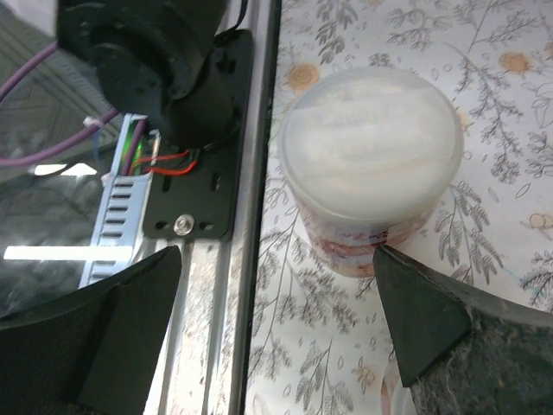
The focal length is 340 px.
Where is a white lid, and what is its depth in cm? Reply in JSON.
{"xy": [371, 138], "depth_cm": 12.1}
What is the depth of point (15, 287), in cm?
26.5
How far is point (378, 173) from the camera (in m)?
0.117
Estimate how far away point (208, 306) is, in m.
0.233
